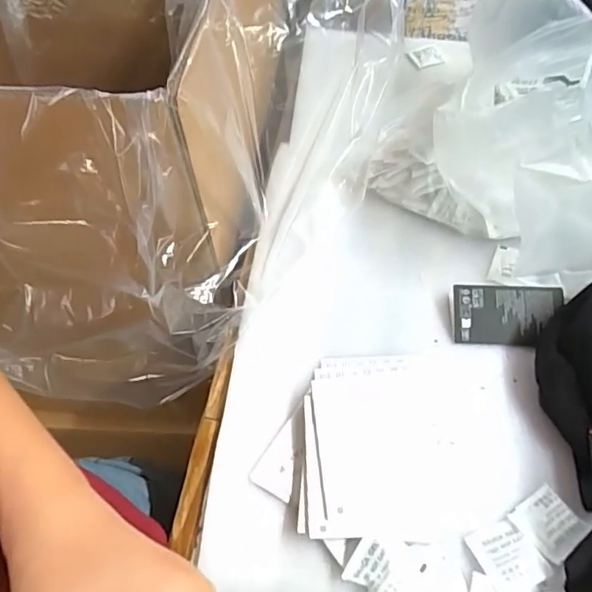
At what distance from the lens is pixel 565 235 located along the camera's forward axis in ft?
1.473

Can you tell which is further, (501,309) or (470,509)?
(501,309)

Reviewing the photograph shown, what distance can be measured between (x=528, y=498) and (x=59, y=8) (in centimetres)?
73.4

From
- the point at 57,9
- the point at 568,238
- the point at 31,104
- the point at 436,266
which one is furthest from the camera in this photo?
the point at 57,9

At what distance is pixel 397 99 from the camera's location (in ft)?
1.903

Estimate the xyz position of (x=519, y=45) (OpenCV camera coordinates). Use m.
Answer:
(0.175, -0.196, 0.420)

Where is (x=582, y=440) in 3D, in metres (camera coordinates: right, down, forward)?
(0.205, 0.104, 0.385)

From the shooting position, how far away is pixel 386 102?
56.7 centimetres

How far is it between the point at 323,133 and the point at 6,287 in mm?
295

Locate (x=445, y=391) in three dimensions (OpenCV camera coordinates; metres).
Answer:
(0.119, 0.076, 0.427)

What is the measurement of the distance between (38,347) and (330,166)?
1.002 ft

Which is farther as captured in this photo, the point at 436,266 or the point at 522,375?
the point at 436,266

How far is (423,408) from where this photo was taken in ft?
1.371

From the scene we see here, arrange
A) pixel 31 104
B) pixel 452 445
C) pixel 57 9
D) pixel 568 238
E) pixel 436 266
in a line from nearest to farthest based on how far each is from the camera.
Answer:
pixel 31 104
pixel 452 445
pixel 568 238
pixel 436 266
pixel 57 9

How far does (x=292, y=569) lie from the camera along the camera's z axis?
357 millimetres

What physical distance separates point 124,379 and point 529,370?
1.110 feet

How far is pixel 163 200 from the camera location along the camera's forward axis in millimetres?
408

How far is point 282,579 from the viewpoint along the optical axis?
1.164 feet

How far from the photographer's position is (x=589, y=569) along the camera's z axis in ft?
1.054

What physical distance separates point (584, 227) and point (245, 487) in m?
0.341

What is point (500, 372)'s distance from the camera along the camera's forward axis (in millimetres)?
435

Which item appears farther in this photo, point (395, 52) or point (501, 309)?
point (395, 52)

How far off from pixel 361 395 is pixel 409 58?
1.559 feet
